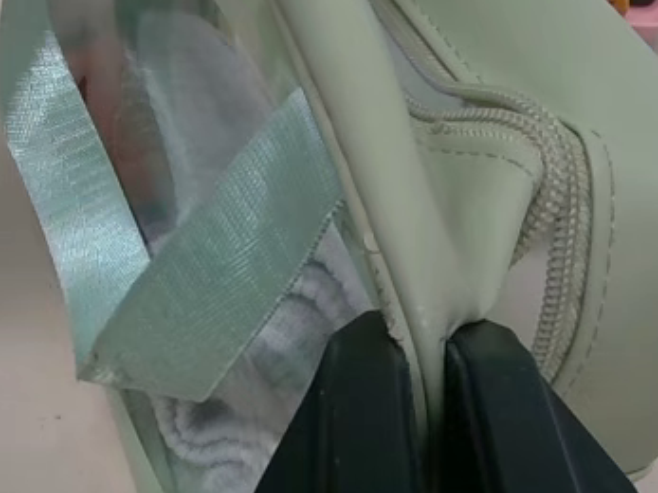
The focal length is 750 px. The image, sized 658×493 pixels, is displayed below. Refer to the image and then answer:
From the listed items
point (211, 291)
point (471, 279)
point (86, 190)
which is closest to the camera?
point (471, 279)

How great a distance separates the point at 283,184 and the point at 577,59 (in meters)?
0.054

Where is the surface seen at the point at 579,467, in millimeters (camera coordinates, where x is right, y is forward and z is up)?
(23, 67, -20)

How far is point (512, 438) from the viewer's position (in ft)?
0.223

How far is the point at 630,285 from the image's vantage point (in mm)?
109

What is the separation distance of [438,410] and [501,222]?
0.092 ft

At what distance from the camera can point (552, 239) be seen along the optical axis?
10.4cm

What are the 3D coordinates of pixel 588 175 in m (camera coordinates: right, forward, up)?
(0.037, 0.105, 0.010)

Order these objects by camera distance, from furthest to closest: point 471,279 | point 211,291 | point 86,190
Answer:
point 86,190 > point 211,291 > point 471,279

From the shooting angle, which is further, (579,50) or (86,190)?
(86,190)

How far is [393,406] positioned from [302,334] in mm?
54

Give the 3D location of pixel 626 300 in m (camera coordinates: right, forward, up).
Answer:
(0.044, 0.110, -0.008)

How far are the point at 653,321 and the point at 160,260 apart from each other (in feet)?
0.261

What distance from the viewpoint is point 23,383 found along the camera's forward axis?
0.213 metres

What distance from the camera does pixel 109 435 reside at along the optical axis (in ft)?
0.688

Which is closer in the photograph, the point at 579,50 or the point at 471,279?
the point at 471,279

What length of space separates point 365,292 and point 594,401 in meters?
0.048

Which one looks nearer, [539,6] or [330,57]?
[330,57]

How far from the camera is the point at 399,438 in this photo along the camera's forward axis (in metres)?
0.068

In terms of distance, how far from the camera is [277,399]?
5.41 inches

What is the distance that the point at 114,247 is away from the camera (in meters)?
0.175

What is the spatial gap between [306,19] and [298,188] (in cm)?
2.3

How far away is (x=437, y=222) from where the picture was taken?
9.3 cm
